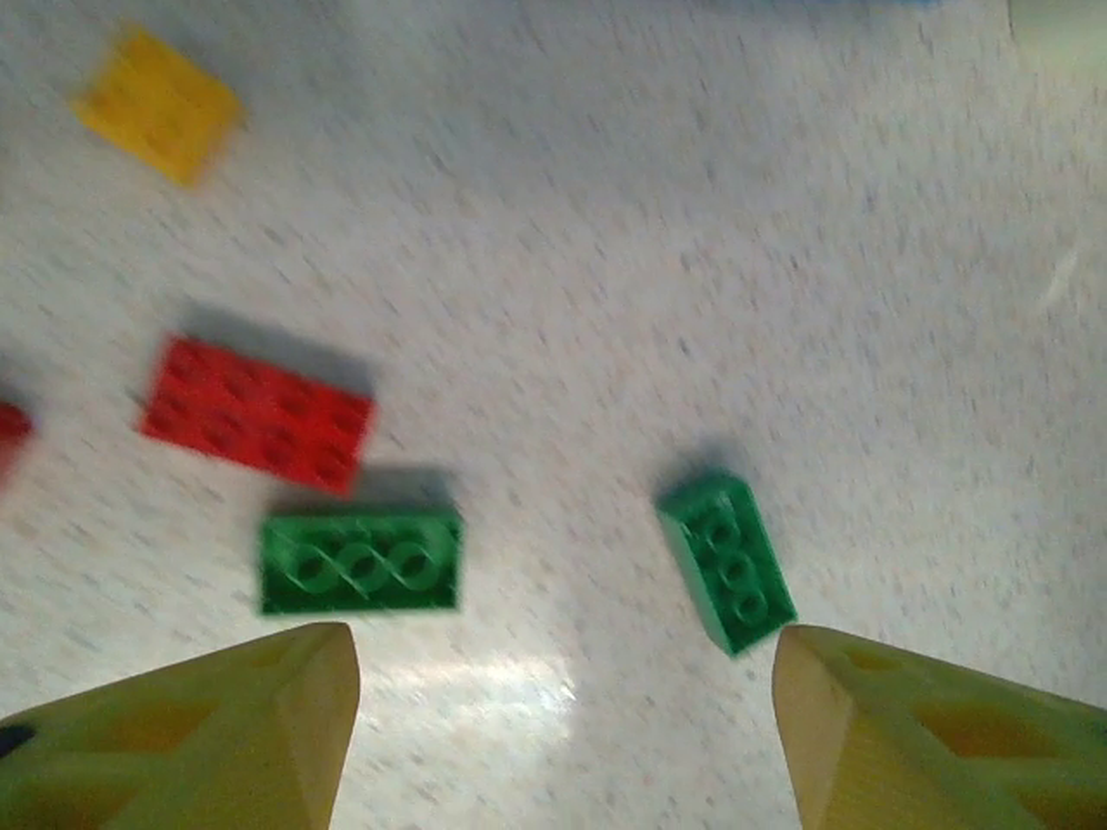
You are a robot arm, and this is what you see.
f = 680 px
> In top-left-origin pixel coordinates, would checking whether the y of the green lego near (716, 536) exceeds the y of the studs-up brick near (225, 405) return true?
yes
> Suppose the green lego near (716, 536) was accidentally set down in the studs-up brick near (225, 405)'s spot. To return it, should it go left or right in this view?
right
> On the horizontal interval spanning the centers of the green lego near (716, 536) and the studs-up brick near (225, 405), which end, right or left, is the green lego near (716, 536) at?
right
